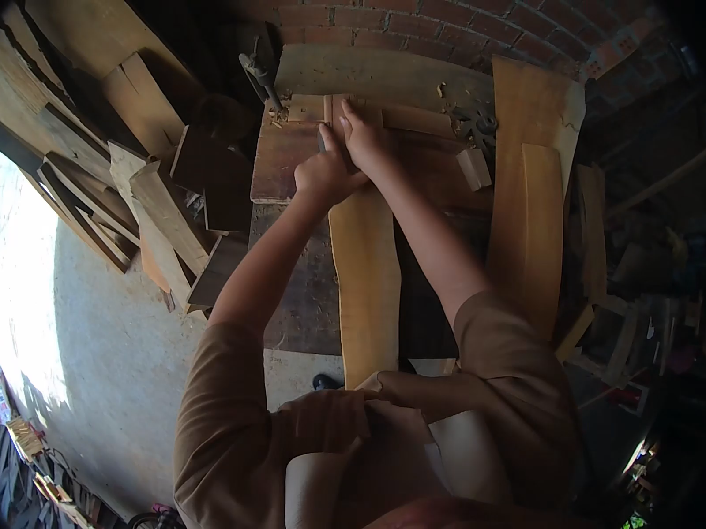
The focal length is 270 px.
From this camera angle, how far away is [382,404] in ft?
0.746

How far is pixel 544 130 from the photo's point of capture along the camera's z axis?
410 millimetres

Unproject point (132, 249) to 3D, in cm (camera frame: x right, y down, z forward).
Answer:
(-118.8, -8.1, 111.1)

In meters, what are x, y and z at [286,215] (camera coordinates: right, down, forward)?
(-0.087, -0.064, 0.345)

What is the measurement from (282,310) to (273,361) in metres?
0.883

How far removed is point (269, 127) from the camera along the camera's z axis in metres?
0.459

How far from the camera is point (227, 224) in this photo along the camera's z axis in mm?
779

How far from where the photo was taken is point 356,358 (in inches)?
18.75

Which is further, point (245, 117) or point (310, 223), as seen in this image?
point (245, 117)

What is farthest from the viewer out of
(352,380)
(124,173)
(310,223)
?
(124,173)

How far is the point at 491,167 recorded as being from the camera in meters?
0.460

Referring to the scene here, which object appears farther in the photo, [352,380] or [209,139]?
[209,139]

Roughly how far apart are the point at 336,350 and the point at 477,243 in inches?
13.08

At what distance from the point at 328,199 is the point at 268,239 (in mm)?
101

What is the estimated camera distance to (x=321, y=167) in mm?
370

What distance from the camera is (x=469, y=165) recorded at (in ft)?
1.510

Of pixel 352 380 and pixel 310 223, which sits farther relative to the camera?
pixel 352 380

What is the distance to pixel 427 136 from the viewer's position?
0.468m

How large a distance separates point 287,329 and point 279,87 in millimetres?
506

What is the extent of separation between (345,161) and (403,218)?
126 millimetres

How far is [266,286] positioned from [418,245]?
0.204 meters

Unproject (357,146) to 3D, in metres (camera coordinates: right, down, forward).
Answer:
(0.008, -0.172, 0.368)

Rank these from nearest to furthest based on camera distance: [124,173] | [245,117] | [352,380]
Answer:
[352,380]
[124,173]
[245,117]
